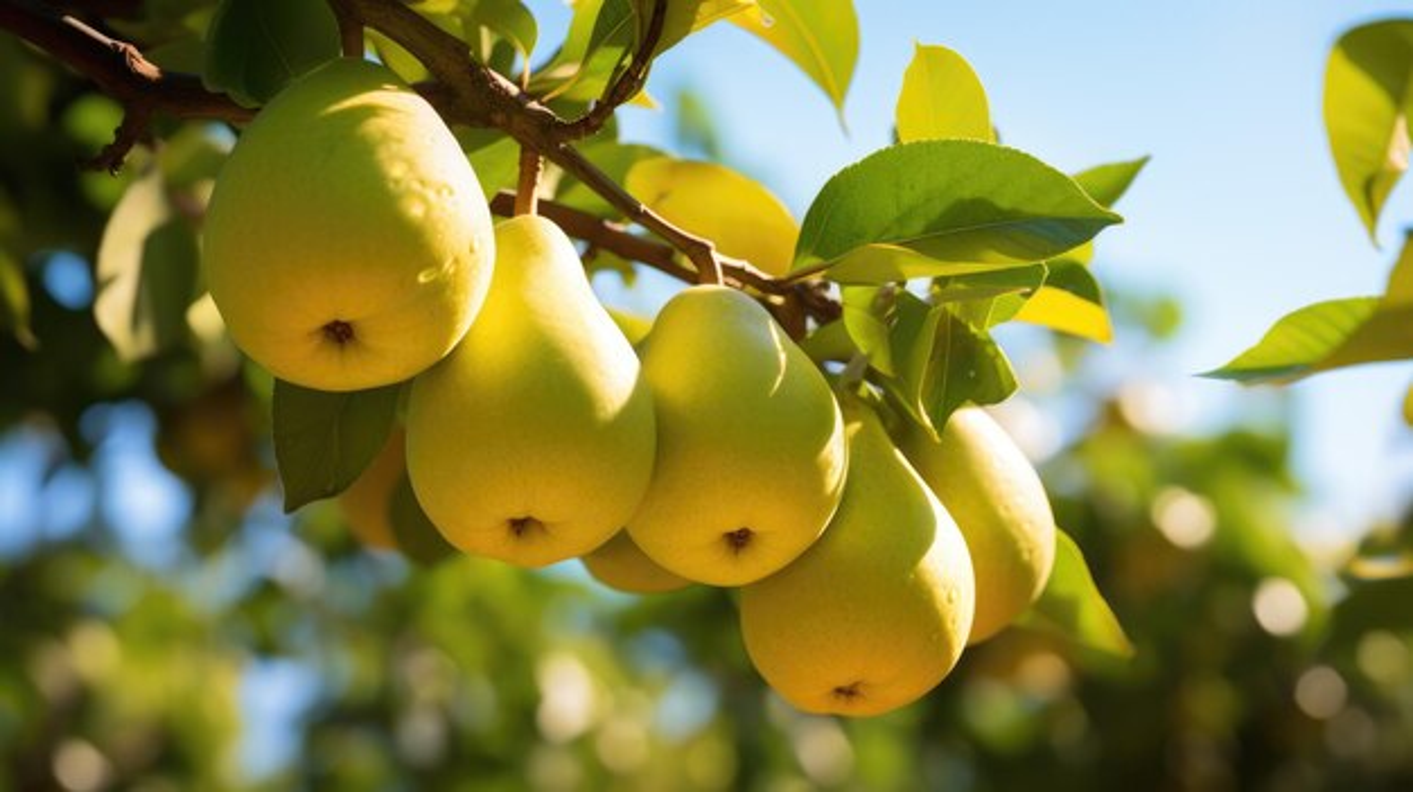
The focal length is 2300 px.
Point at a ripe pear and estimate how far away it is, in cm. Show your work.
Pixel: (533, 411)
Endpoints: (520, 565), (547, 222)
Size in the image = √((547 - 520)² + (565 - 222)²) = 344 px
Physical size ≈ 9.5 cm
Distance from the camera = focal length × physical size / size in the image = 2300 × 9.5 / 344 = 63.5 cm
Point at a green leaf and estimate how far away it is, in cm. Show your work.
Pixel: (944, 213)
Endpoints: (802, 226), (1116, 215)
Size in the image = √((1116 - 802)² + (226 - 215)²) = 314 px
Physical size ≈ 9.4 cm
Distance from the camera = focal length × physical size / size in the image = 2300 × 9.4 / 314 = 68.9 cm
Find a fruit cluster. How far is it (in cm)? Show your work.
Pixel: (610, 414)
Endpoints: (217, 183), (996, 630)
Size in the image = √((996 - 217)² + (630 - 183)²) = 898 px
Physical size ≈ 25.2 cm
Distance from the camera = focal length × physical size / size in the image = 2300 × 25.2 / 898 = 64.5 cm
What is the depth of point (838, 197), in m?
0.710
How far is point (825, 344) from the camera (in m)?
0.749
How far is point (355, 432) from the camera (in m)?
0.715
